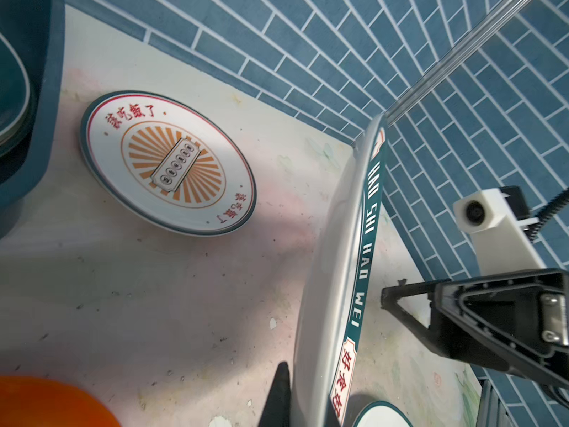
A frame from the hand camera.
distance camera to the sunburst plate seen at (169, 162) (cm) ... 28
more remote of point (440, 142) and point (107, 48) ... point (440, 142)
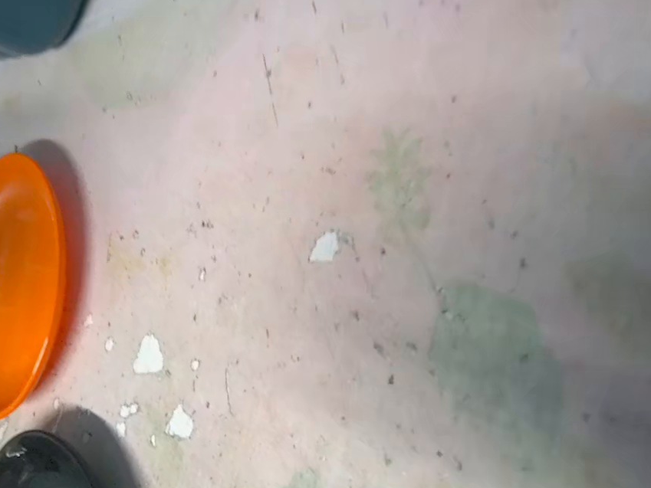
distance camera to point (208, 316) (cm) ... 21
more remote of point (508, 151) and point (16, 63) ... point (16, 63)
